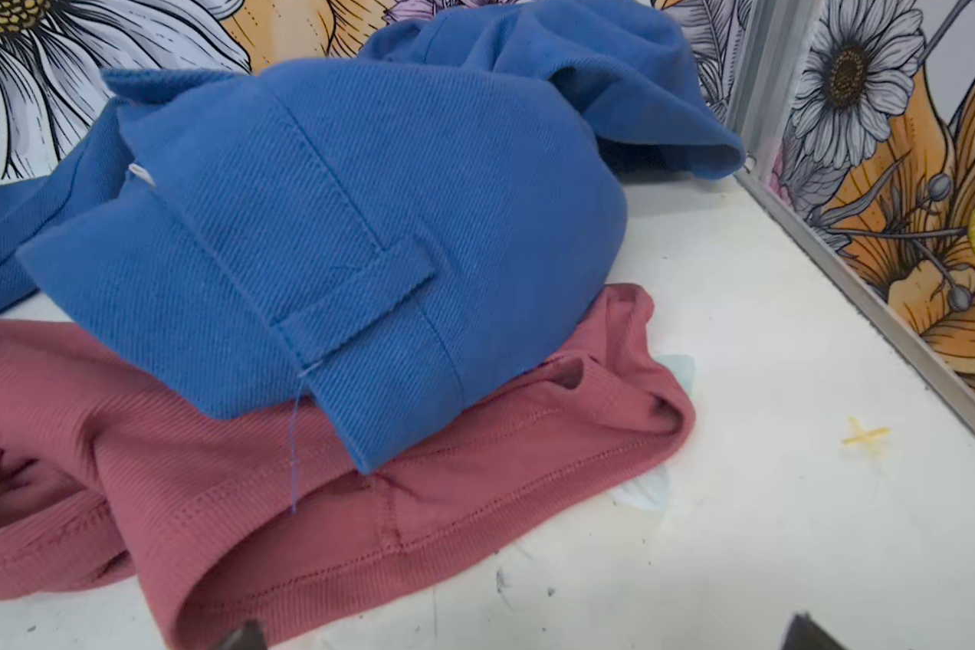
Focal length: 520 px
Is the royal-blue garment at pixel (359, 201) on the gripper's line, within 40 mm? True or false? false
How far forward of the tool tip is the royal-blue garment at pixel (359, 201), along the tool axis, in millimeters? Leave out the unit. 99
